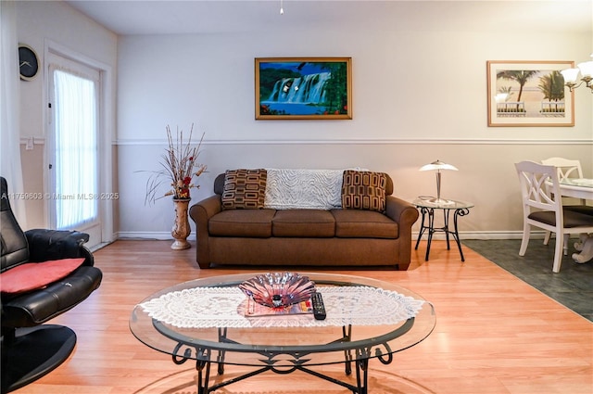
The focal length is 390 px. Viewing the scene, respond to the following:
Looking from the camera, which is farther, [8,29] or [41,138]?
[41,138]

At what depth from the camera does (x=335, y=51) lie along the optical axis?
4.51 meters

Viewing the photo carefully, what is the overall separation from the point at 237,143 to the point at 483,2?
2.91 meters

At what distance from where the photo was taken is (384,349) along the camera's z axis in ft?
4.34

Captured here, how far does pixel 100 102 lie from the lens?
14.4 feet

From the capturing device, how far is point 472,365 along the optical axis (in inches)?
76.7

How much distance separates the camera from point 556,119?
4.60 metres

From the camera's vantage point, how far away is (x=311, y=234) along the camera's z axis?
3.49 metres

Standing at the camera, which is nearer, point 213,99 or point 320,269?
point 320,269

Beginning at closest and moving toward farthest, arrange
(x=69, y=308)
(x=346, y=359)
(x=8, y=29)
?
1. (x=346, y=359)
2. (x=69, y=308)
3. (x=8, y=29)

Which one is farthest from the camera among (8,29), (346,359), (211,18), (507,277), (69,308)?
(211,18)

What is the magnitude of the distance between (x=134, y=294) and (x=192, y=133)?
2.27 m

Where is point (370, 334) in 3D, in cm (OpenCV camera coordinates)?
(26, 49, 139)

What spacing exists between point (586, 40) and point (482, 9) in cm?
170

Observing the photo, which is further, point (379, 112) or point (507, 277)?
point (379, 112)

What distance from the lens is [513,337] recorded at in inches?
87.6

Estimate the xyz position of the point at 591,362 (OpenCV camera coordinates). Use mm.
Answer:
(1500, 843, 1967)

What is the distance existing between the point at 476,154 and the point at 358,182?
5.50ft

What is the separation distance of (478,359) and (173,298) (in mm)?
1569

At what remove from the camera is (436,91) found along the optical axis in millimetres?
4555

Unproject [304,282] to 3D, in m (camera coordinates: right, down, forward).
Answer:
(0.04, 0.38, 1.72)

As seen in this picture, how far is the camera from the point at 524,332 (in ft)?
7.52

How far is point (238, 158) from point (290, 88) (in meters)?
1.03
